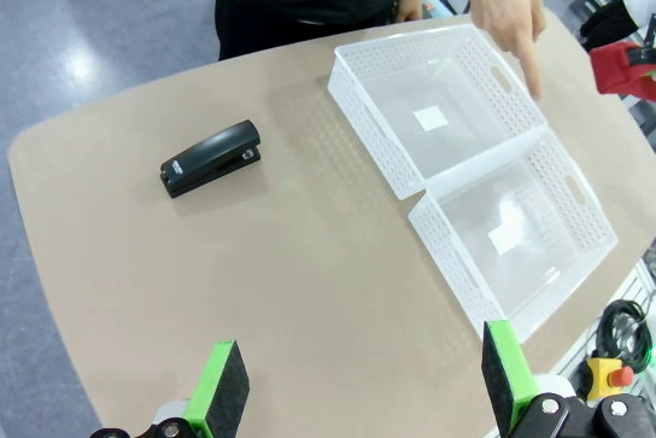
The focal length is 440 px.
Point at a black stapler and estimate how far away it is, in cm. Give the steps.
Location: (228, 150)
Opposite edges: (161, 180), (259, 137)
Apparent size = sqrt((259 - 161)^2 + (180 - 137)^2) = 107 px
Real size: about 11.7 cm
Depth = focal length * real size / apparent size = 440 * 11.7 / 107 = 48.1 cm
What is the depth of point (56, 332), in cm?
113.5
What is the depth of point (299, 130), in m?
0.562
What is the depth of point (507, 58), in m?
0.772
